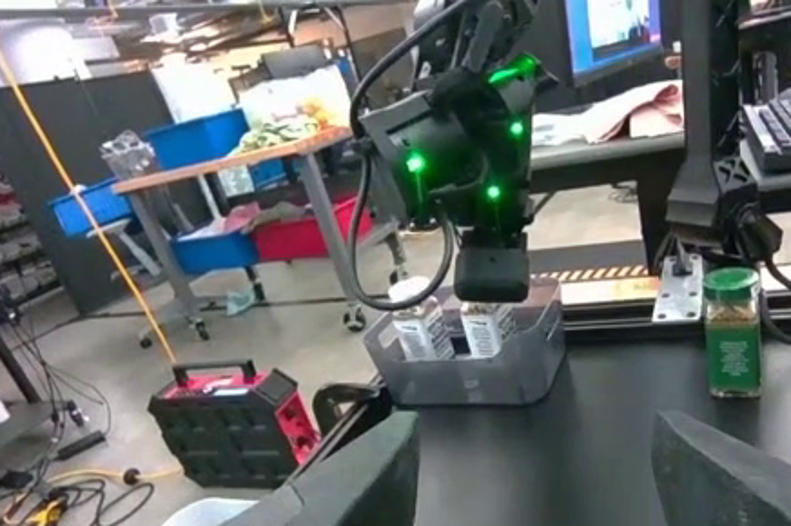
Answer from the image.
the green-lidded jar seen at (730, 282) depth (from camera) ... 48.3 centimetres
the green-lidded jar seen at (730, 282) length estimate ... 11.2 centimetres
